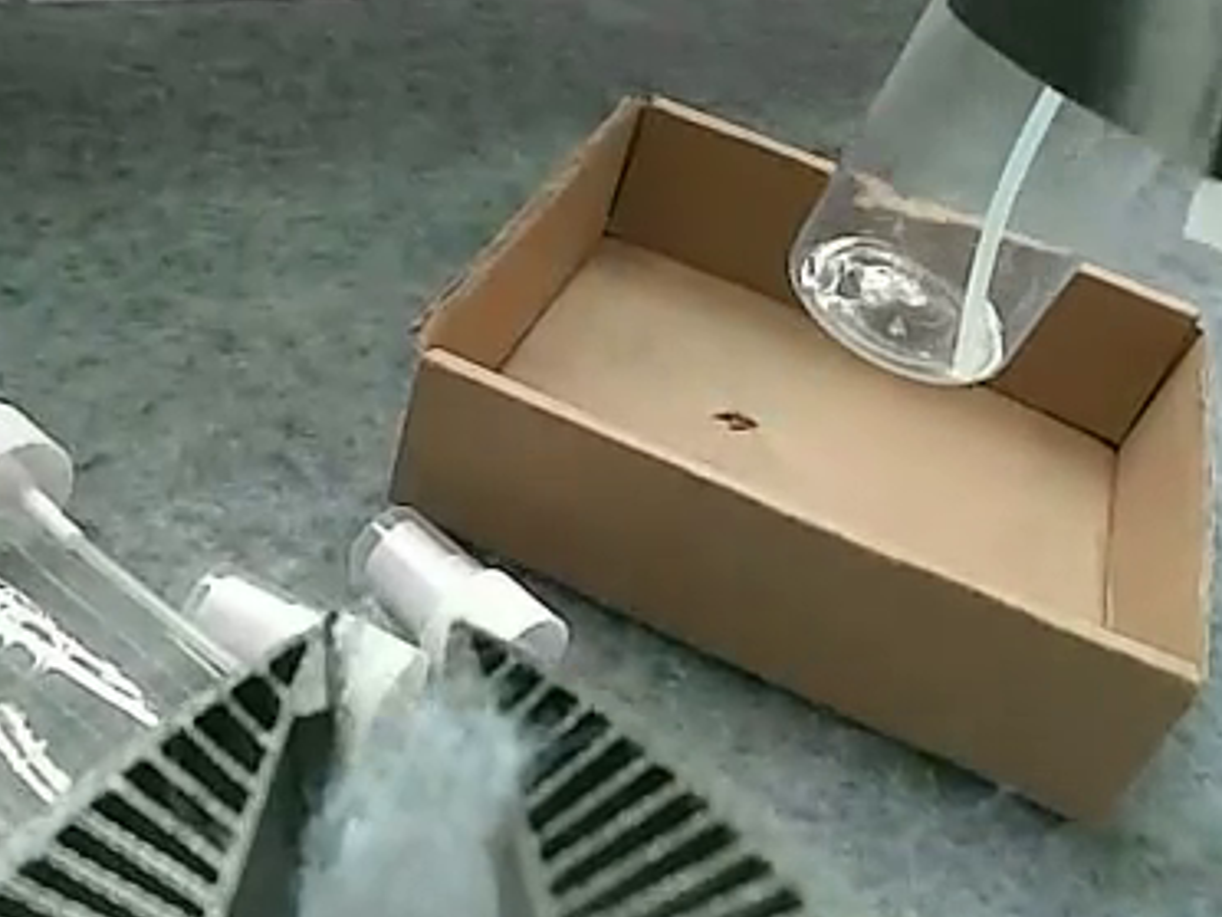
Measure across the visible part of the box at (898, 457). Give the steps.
True size ≈ 15.7 cm
Opposite edges: (475, 266), (1211, 599)
Apparent size = sqrt((1211 - 475)^2 + (599 - 266)^2) = 808 px
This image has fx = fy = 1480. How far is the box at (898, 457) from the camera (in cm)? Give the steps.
Distance from the camera = focal length * true size / apparent size = 1480 * 15.7 / 808 = 28.8 cm
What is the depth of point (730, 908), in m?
0.095
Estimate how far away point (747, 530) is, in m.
0.275
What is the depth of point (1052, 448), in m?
0.379
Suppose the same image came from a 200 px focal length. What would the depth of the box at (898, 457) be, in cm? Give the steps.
Distance from the camera = focal length * true size / apparent size = 200 * 15.7 / 808 = 3.9 cm
